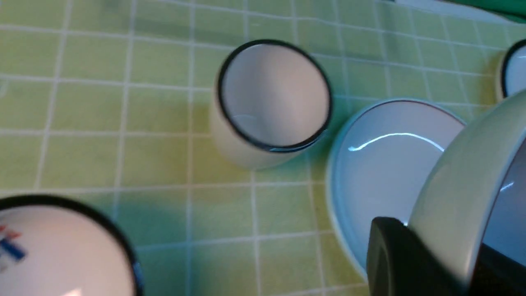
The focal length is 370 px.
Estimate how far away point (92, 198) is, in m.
0.244
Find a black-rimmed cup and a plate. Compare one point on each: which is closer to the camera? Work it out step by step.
Black-rimmed cup: pixel (273, 99), depth ≈ 25.7 cm
Plate: pixel (382, 164), depth ≈ 31.5 cm
Compare the depths: 25.7 < 31.5
Closer to the camera: black-rimmed cup
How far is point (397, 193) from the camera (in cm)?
31.0
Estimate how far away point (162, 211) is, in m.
0.253
